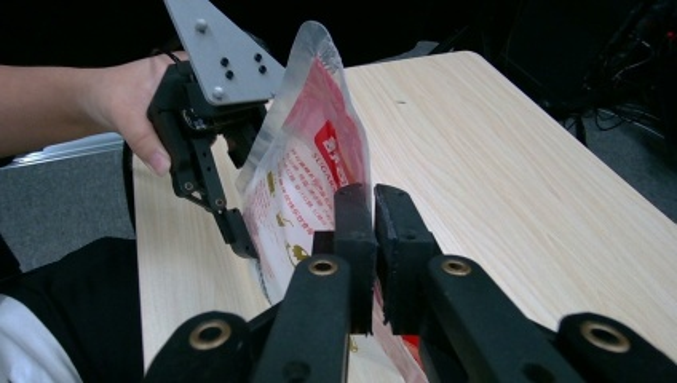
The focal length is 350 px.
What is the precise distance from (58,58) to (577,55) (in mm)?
1760

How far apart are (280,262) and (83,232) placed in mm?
1087

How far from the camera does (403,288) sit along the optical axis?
0.079m

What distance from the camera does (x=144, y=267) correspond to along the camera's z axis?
0.336m

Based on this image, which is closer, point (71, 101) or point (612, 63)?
point (71, 101)

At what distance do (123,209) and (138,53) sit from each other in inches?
18.73

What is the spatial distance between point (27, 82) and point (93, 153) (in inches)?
43.13

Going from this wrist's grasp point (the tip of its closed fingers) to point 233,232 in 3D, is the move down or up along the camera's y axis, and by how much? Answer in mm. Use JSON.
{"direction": "down", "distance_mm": 21}

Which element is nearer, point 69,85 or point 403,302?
point 403,302

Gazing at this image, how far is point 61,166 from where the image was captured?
114.3cm

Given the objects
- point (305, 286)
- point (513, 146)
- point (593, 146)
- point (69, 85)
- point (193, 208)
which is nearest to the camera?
point (305, 286)

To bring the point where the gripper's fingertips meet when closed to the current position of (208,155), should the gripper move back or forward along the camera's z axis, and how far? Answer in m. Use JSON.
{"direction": "forward", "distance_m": 0.119}

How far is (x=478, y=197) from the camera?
1.398ft

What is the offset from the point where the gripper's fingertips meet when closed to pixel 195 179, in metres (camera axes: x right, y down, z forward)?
(-0.104, -0.014, 0.118)

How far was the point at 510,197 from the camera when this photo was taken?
1.412 feet

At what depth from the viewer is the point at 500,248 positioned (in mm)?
382

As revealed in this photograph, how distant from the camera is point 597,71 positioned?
145.5 cm

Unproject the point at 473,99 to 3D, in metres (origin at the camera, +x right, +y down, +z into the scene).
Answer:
(0.215, -0.145, 0.551)

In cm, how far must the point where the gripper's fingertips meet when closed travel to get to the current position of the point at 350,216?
2.4

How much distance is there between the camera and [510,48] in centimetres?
144.1

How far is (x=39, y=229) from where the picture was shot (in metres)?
1.004

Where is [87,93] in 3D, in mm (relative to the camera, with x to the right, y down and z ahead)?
(-188, -73, 258)

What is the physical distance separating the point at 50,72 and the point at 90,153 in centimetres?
110.9

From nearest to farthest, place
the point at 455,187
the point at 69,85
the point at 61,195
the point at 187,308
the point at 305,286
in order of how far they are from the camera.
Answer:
the point at 305,286
the point at 69,85
the point at 187,308
the point at 455,187
the point at 61,195

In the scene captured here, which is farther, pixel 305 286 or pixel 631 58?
pixel 631 58

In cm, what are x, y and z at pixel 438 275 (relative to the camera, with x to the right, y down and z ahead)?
(2.0, 1.7, 6.8)

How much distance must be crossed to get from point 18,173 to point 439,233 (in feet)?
4.452
